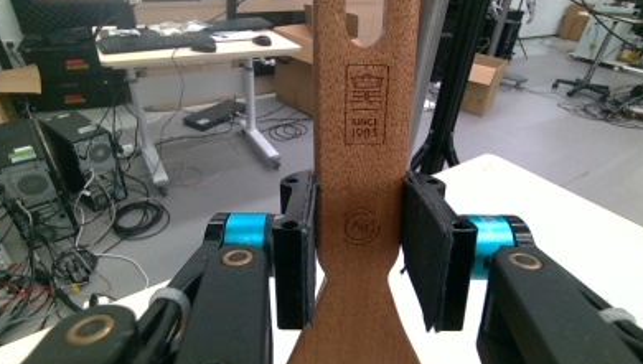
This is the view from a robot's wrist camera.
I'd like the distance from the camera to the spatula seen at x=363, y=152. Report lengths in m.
0.093 m
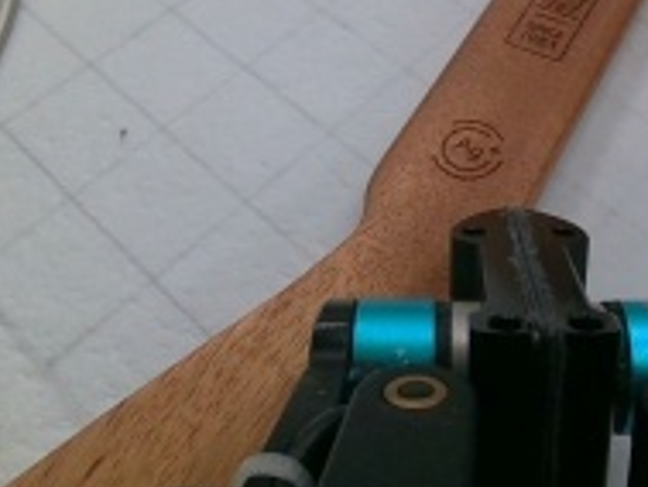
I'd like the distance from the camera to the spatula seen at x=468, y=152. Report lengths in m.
0.110 m
